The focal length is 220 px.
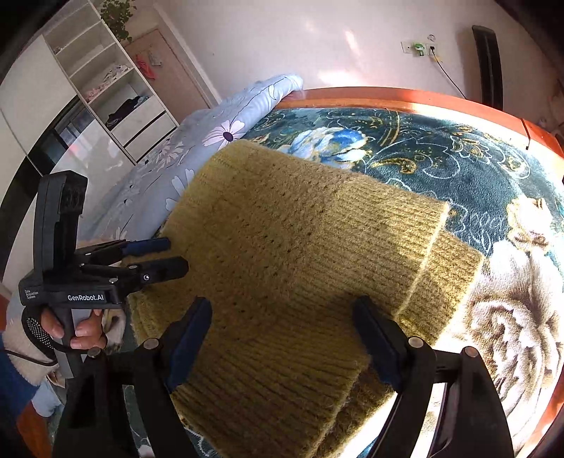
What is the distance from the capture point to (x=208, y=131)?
617 mm

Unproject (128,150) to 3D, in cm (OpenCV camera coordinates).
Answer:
(-121.7, -72.5, 129.4)

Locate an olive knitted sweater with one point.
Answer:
(300, 247)

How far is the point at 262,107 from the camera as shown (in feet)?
2.053

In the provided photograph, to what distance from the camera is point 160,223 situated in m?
0.503

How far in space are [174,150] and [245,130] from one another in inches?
11.68

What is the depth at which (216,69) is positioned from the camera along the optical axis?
84.59 inches

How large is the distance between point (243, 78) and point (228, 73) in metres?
0.292

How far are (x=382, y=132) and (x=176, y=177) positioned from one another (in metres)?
0.501

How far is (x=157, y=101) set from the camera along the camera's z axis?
128.5 cm

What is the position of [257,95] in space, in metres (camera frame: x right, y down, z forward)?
(-0.083, -0.505, 0.621)

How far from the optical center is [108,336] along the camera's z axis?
313 millimetres

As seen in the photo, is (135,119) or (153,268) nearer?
(153,268)

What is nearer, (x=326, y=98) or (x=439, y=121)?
(x=439, y=121)

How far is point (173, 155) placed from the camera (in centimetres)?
64.4

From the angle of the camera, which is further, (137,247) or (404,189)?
(404,189)

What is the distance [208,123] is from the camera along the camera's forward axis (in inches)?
28.45

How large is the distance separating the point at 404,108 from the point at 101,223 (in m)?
1.152
